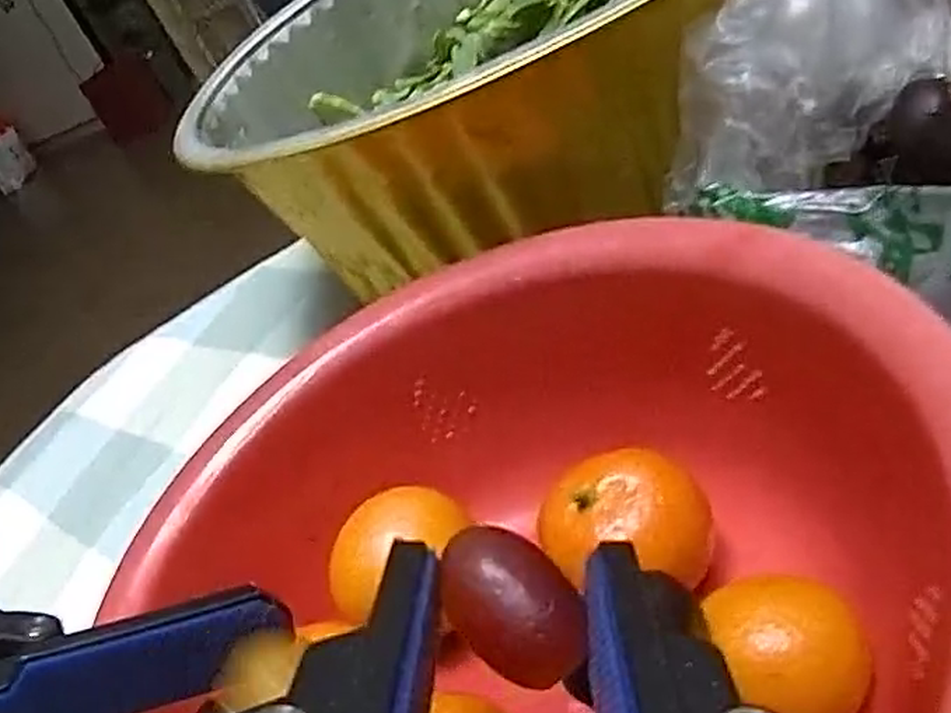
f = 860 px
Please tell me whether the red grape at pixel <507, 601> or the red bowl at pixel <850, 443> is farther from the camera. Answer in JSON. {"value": "red bowl"}
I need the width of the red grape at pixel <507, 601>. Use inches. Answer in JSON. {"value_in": 0.7}
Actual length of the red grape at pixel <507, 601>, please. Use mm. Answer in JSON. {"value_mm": 26}
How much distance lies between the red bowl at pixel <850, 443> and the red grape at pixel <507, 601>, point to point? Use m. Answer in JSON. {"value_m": 0.083}
